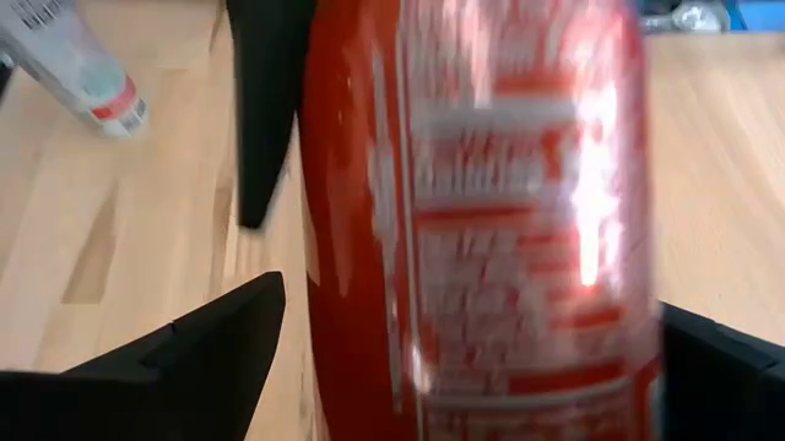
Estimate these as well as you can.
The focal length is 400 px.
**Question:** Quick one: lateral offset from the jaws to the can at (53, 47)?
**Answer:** My estimate is 26.0 centimeters left.

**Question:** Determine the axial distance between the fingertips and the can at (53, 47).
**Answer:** Approximately 21.2 centimeters.

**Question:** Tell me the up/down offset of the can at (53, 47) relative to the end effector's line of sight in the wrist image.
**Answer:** Move 7.3 centimeters up.

